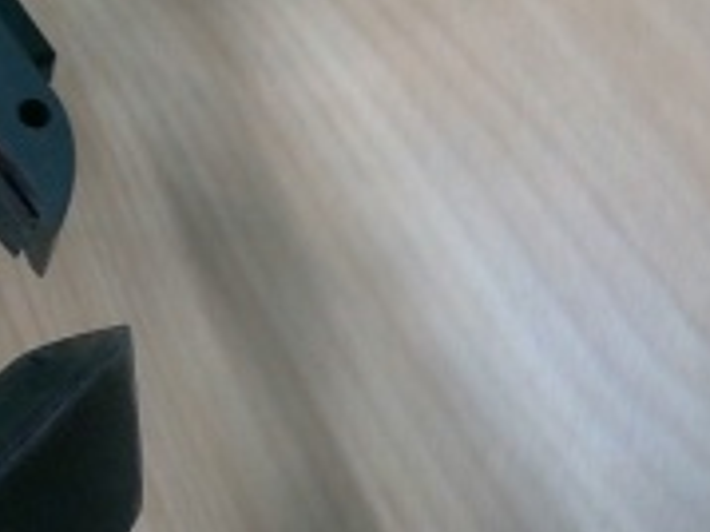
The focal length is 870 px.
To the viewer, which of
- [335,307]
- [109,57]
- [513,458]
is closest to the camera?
[513,458]

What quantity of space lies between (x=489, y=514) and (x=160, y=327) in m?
0.071

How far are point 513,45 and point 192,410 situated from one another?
11.0 cm

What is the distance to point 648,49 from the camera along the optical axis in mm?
196

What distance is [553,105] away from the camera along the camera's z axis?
7.43 inches

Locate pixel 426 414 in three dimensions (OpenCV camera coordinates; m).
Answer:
(0.013, 0.026, 0.150)

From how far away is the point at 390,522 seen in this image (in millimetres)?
139

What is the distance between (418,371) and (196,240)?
5.4 cm

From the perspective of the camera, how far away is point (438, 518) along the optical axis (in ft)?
0.455

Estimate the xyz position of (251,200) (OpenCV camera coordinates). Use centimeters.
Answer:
(-2.1, -1.3, 18.1)

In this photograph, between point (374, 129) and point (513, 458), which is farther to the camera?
point (374, 129)

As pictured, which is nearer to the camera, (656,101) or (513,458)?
(513,458)

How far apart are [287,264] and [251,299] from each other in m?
0.010

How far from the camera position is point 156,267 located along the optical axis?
0.173 m

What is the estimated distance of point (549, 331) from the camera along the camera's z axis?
157 millimetres

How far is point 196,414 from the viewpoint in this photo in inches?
6.06

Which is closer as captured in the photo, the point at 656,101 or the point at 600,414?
the point at 600,414

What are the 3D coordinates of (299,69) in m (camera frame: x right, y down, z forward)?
(-0.012, -0.044, 0.202)

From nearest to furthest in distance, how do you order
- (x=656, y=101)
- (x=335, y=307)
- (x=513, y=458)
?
(x=513, y=458) → (x=335, y=307) → (x=656, y=101)

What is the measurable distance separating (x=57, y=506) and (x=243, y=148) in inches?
4.91

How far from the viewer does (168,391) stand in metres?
0.157

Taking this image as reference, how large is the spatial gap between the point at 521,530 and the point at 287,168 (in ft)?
0.294

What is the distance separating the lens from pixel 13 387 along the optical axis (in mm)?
79
